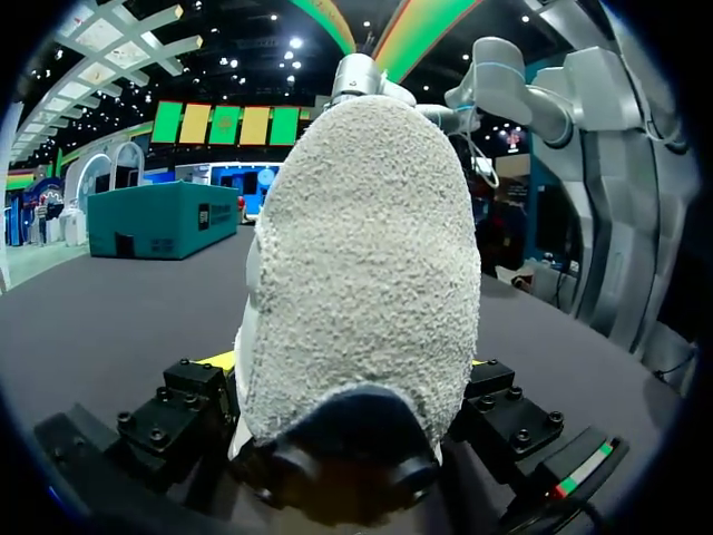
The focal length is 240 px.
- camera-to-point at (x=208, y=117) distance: 415cm
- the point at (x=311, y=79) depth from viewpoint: 453cm
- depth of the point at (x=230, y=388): 7cm
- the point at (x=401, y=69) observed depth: 395cm
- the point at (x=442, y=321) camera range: 5cm
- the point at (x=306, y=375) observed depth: 5cm
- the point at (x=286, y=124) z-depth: 497cm
